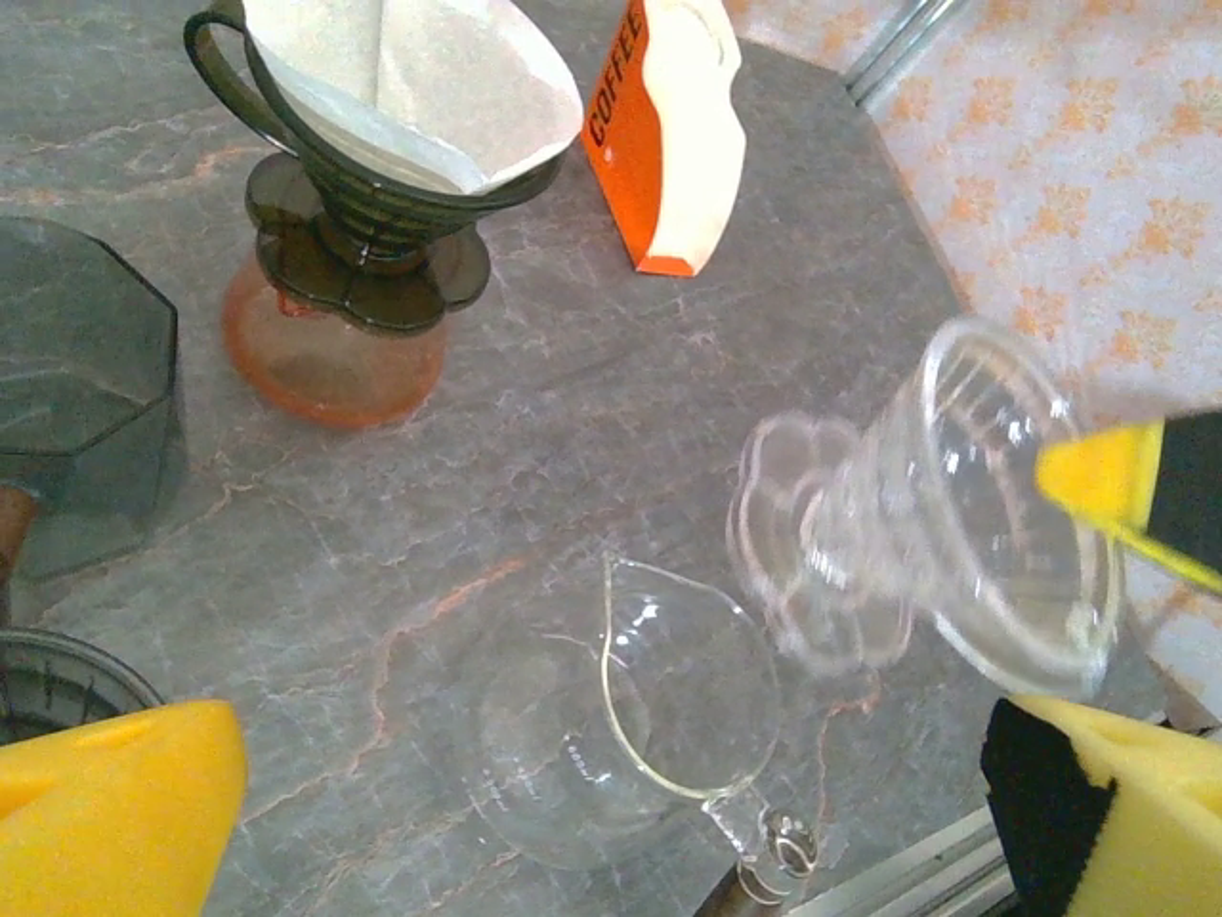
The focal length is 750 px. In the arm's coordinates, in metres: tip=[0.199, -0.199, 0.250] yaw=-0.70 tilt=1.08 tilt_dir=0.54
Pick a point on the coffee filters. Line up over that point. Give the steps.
Coffee filters: at (669, 134)
Going straight down, the gripper lands at: (280, 849)
Error right in the picture ≈ 0.130 m
Error up in the picture ≈ 0.383 m
Picture right, in the arm's axes = (cos(yaw), sin(yaw)) = (cos(-0.70), sin(-0.70)) = (0.765, -0.644)
Picture up, in the arm's axes = (-sin(yaw), cos(yaw)) = (0.644, 0.765)
Move = error right × picture right + error up × picture up = 0.130 × (0.765, -0.644) + 0.383 × (0.644, 0.765) = (0.346, 0.209) m
Goal = tip + move = (0.199, -0.199) + (0.346, 0.209) = (0.545, 0.010) m
Length of the move = √(0.346² + 0.209²) = 0.404 m
Lined up before the move (within 0.02 m)? 0.404 ≥ 0.02, so no
